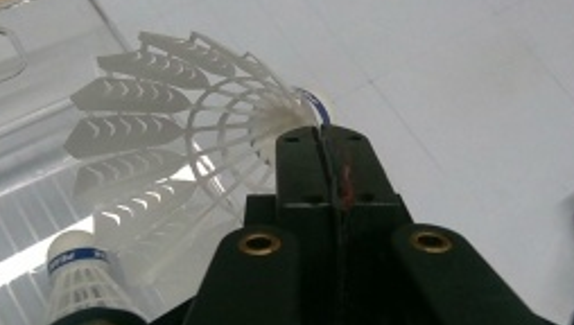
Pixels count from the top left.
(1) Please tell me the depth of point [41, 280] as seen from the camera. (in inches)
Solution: About 9.2 in.
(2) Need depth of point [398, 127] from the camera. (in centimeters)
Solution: The camera is 30.2 cm from point [398, 127].
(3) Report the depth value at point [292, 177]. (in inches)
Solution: I'd estimate 4.0 in.
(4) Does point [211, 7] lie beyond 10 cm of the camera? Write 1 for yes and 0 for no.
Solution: 1
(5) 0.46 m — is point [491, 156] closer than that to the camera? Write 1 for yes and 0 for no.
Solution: 1
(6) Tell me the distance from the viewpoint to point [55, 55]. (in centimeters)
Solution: Close to 28.4 cm.
